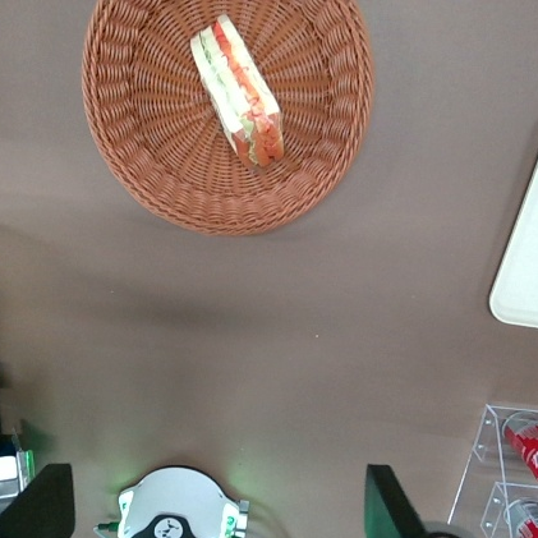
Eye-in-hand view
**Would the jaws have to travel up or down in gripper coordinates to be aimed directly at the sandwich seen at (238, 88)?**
up

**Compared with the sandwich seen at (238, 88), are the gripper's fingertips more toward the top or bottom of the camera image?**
bottom

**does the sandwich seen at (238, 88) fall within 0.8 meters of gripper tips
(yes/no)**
yes

